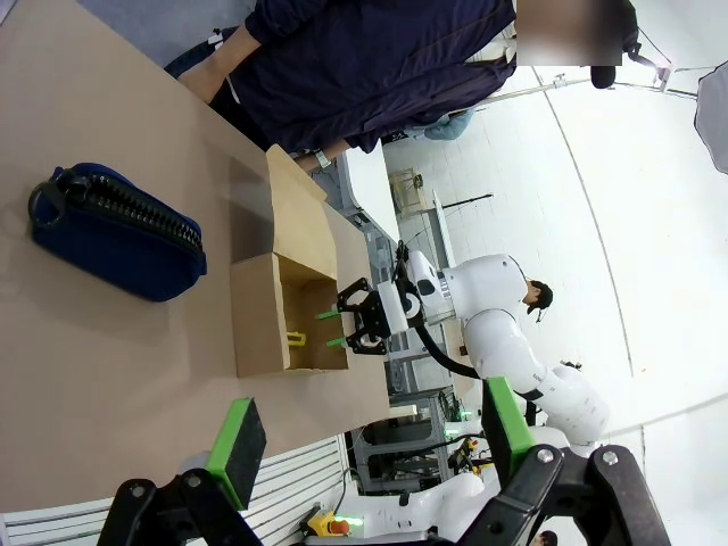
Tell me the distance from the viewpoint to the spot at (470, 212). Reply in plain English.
About 4.53 metres from the camera.
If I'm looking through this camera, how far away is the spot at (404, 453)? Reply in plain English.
Its depth is about 2.60 metres.
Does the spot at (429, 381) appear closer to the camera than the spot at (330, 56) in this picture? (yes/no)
No.
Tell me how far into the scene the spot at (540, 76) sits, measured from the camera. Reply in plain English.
4.38 metres.
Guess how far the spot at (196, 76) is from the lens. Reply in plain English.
Close to 0.72 metres.
